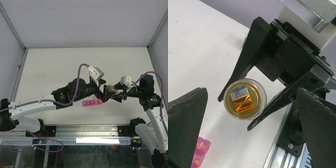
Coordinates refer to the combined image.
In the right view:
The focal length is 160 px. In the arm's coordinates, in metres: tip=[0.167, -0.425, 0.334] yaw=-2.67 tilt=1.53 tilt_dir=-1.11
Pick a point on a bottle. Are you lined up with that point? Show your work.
Bottle: at (244, 99)
Going straight down, the gripper lands at: (247, 97)
Error right in the image ≈ -0.002 m
Error up in the image ≈ -0.001 m
Image right, in the arm's axes = (cos(yaw), sin(yaw)) = (cos(-2.67), sin(-2.67)) = (-0.891, -0.454)
Image up, in the arm's axes = (-sin(yaw), cos(yaw)) = (0.454, -0.891)
Move = error right × image right + error up × image up = -0.002 × (-0.891, -0.454) + (-0.001) × (0.454, -0.891) = (0.001, 0.002) m
Goal = tip + move = (0.167, -0.425) + (0.001, 0.002) = (0.168, -0.423) m
Length of the move = √(0.001² + 0.002²) = 0.002 m
Lined up (within 0.02 m)? 0.002 < 0.02, so yes
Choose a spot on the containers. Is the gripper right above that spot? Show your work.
Containers: at (199, 151)
Going straight down, the gripper lands at: (247, 97)
Error right in the image ≈ -0.043 m
Error up in the image ≈ -0.004 m
Image right, in the arm's axes = (cos(yaw), sin(yaw)) = (cos(-2.67), sin(-2.67)) = (-0.891, -0.454)
Image up, in the arm's axes = (-sin(yaw), cos(yaw)) = (0.454, -0.891)
Move = error right × image right + error up × image up = -0.043 × (-0.891, -0.454) + (-0.004) × (0.454, -0.891) = (0.036, 0.023) m
Goal = tip + move = (0.167, -0.425) + (0.036, 0.023) = (0.203, -0.402) m
Length of the move = √(0.036² + 0.023²) = 0.043 m
Lined up (within 0.02 m)? 0.043 ≥ 0.02, so no
